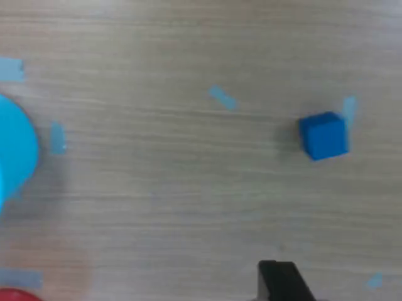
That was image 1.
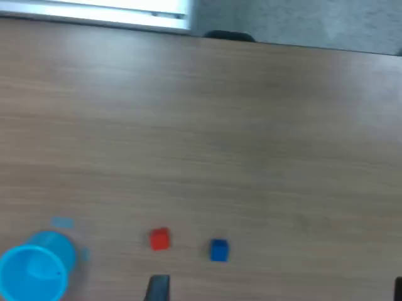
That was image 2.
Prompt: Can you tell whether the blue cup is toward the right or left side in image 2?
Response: left

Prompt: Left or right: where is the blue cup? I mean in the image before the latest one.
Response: left

